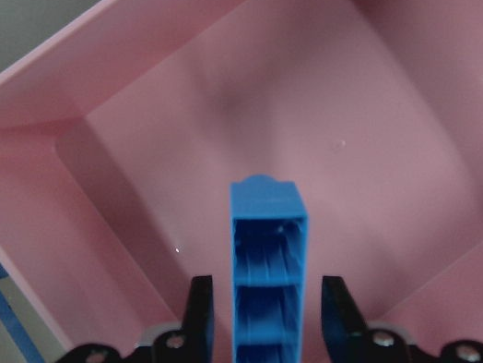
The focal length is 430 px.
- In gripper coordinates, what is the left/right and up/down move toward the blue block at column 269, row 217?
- 0.1 cm right, then 2.3 cm up
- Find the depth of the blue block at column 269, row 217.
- 18.2 cm
